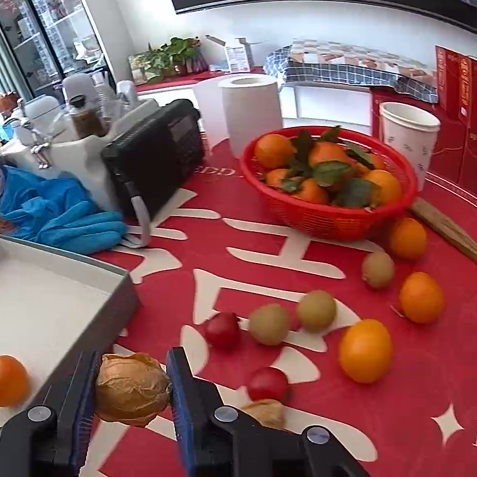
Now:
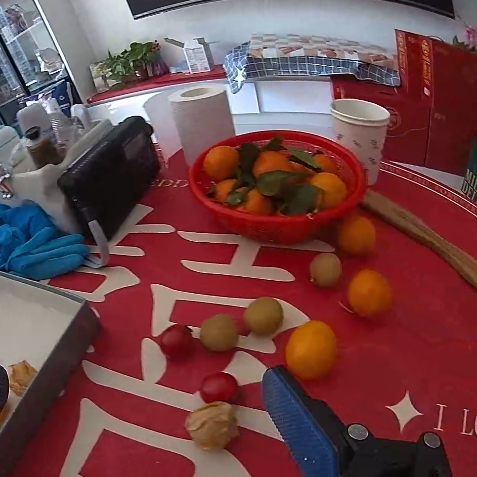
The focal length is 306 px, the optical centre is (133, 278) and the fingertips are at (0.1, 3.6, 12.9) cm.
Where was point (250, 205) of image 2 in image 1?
[306, 194]
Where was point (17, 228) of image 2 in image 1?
[51, 200]
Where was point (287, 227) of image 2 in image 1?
[344, 219]
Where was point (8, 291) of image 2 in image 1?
[37, 264]
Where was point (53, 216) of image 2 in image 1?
[91, 191]
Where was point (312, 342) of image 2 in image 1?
[370, 340]
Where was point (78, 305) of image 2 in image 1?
[119, 278]
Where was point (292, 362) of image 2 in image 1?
[348, 360]
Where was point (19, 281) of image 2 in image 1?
[52, 252]
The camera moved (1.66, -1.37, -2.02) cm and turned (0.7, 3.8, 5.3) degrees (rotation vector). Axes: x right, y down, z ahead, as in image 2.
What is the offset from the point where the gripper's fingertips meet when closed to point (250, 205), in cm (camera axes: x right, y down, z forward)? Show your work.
Match in image 1: (306, 194)
Lens distortion: too large to triangulate
Estimated depth ≈ 22.8 cm
Right of the camera ≈ 9.5 cm
Down from the camera ≈ -5.9 cm
Offset = (right, down, depth) − fingertips = (9.5, -5.9, 22.8) − (0.1, 3.6, 12.9) = (9.4, -9.5, 9.9) cm
Between the fingers? no
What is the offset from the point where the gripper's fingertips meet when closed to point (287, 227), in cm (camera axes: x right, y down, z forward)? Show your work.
Match in image 1: (344, 219)
Lens distortion: too large to triangulate
Estimated depth ≈ 21.1 cm
Right of the camera ≈ 11.9 cm
Down from the camera ≈ -3.9 cm
Offset = (right, down, depth) − fingertips = (11.9, -3.9, 21.1) − (0.1, 3.6, 12.9) = (11.8, -7.5, 8.2) cm
Between the fingers? no
